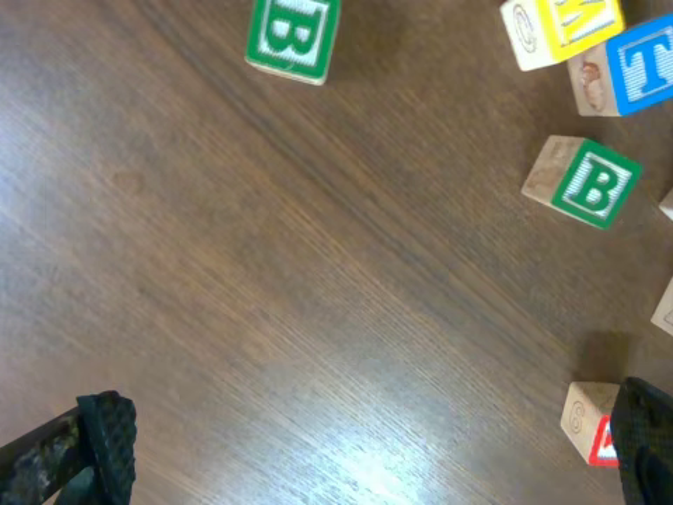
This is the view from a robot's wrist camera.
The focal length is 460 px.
In the camera picture, the vertical way to aim at the block at (295, 23) is up.
Lining my fingers up with the block at (295, 23) takes a sideways move of 2.3 cm to the left.
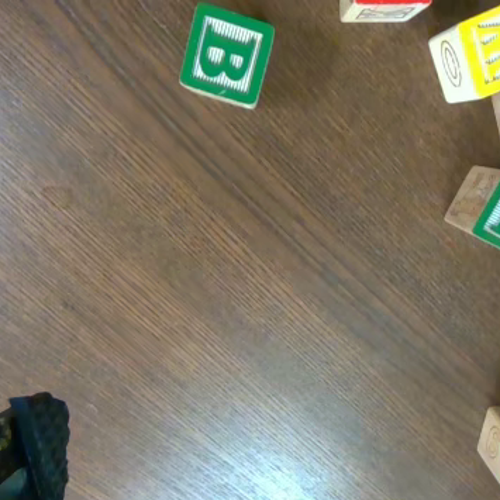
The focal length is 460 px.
In the camera picture, the vertical way to aim at the block at (231, 40) is up.
Lining my fingers up with the block at (231, 40) takes a sideways move of 2.3 cm to the left.
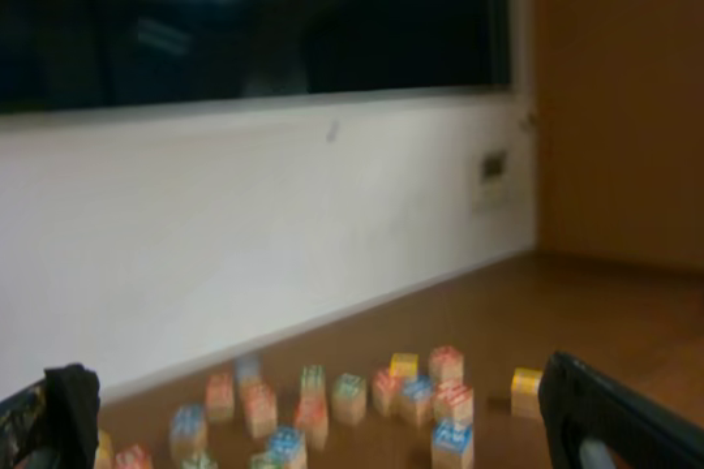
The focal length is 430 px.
In the camera picture, the vertical way to aim at the block at (350, 386) is down.
Lining my fingers up with the block at (350, 386) takes a sideways move of 5.3 cm to the right.
